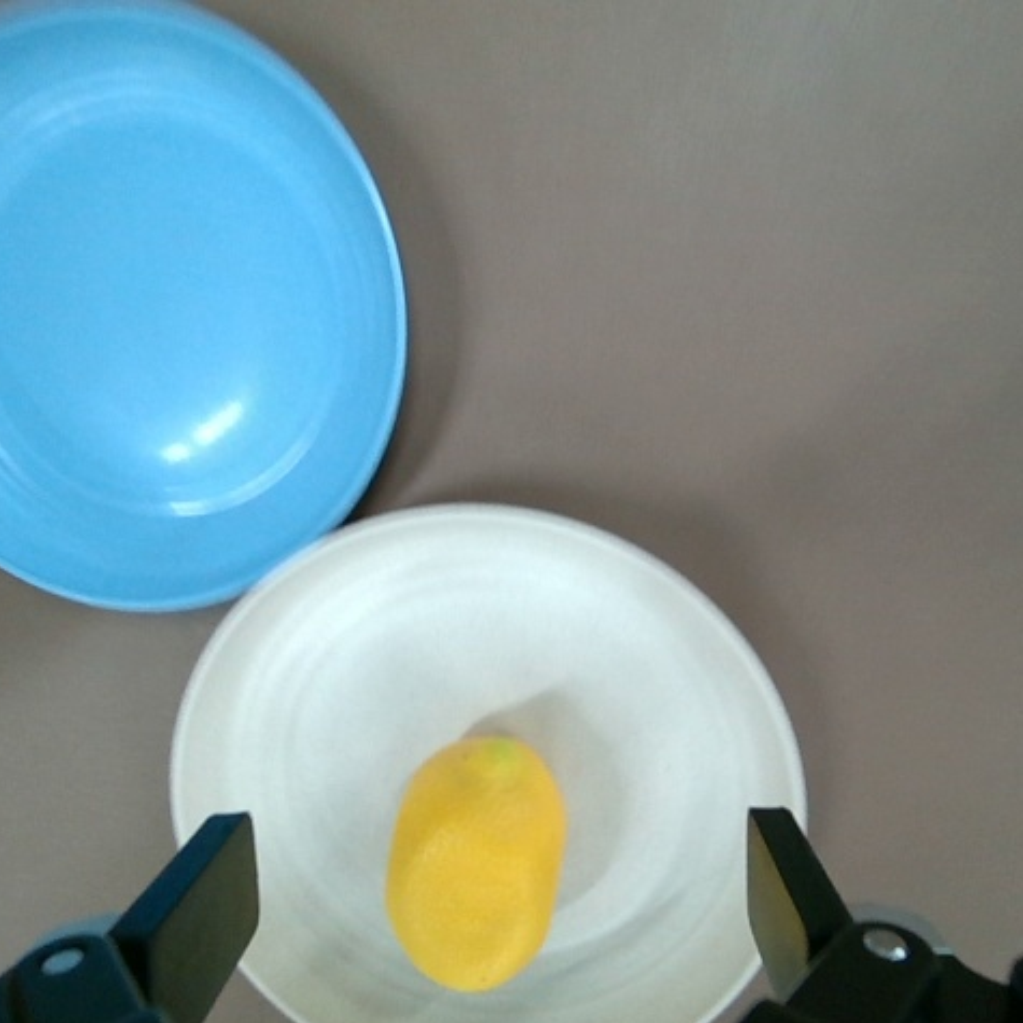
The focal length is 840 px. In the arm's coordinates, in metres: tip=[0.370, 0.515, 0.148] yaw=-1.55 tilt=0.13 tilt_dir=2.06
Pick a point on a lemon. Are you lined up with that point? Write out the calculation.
Lemon: at (477, 849)
Spot straight below the gripper: (567, 616)
Offset right in the image ≈ -0.024 m
Offset up in the image ≈ -0.061 m
Image right, in the arm's axes = (cos(yaw), sin(yaw)) = (cos(-1.55), sin(-1.55)) = (0.021, -1.000)
Image up, in the arm's axes = (-sin(yaw), cos(yaw)) = (1.000, 0.021)
Move = offset right · image right + offset up · image up = -0.024 · (0.021, -1.000) + (-0.061) · (1.000, 0.021) = (-0.062, 0.023) m
Goal = tip + move = (0.370, 0.515) + (-0.062, 0.023) = (0.308, 0.538) m
Distance to move = √((-0.062)² + 0.023²) = 0.066 m
Lined up (within 0.02 m)? 0.066 ≥ 0.02, so no
